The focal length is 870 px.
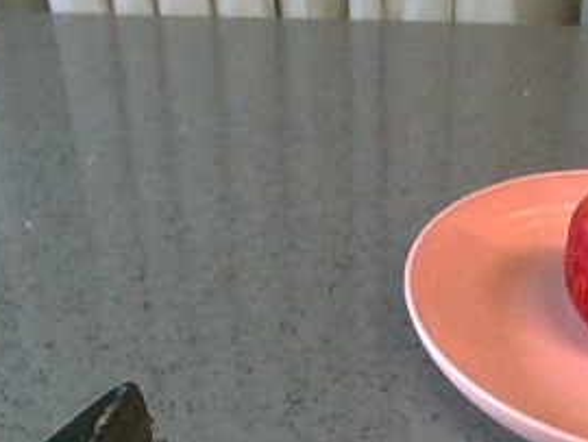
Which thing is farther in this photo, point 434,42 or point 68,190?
point 434,42

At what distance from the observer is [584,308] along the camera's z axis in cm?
31.4

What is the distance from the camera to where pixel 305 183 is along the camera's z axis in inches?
18.77

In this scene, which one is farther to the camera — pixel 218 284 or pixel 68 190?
pixel 68 190

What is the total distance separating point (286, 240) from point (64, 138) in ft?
0.620

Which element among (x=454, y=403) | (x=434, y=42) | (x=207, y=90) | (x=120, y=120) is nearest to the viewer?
(x=454, y=403)

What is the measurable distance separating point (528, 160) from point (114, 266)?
0.770 feet

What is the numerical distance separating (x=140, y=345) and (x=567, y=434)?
0.581ft

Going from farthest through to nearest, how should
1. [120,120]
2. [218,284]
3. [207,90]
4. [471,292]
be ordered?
[207,90], [120,120], [218,284], [471,292]

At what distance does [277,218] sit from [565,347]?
6.59 inches

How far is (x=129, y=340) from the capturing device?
1.195ft

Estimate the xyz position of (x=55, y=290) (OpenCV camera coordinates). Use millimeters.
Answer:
(-103, 30, 400)

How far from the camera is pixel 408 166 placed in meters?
0.490

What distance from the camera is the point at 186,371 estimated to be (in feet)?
1.130

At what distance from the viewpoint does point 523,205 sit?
0.404 metres

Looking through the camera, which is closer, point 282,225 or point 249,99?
point 282,225

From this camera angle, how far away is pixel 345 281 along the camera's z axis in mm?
390

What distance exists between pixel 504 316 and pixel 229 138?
23.7 centimetres

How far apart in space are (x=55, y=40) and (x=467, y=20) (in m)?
0.329

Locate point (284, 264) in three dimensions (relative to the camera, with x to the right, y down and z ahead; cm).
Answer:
(-0.3, 2.0, 40.7)

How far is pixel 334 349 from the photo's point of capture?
1.144ft

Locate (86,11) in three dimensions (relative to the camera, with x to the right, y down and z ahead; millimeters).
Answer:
(-173, -177, 764)

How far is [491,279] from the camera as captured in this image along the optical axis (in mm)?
374
